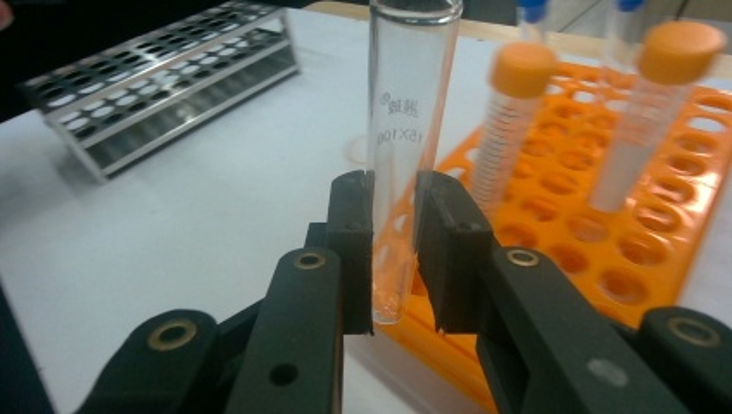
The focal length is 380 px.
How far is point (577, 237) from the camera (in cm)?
17.1
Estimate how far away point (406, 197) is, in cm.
8.5
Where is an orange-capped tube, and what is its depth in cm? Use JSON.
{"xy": [525, 66], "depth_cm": 12.1}
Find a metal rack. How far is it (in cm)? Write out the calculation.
Pixel: (171, 92)
Endpoints: (59, 134), (291, 41)
Span in pixels = sqrt((291 - 59)^2 + (134 - 41)^2) = 250 px
Real span: about 23.8 cm
Distance = focal length * real span / span in pixels = 380 * 23.8 / 250 = 36.2 cm
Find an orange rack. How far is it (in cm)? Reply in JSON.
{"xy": [624, 252], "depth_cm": 16.7}
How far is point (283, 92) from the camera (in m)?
0.417
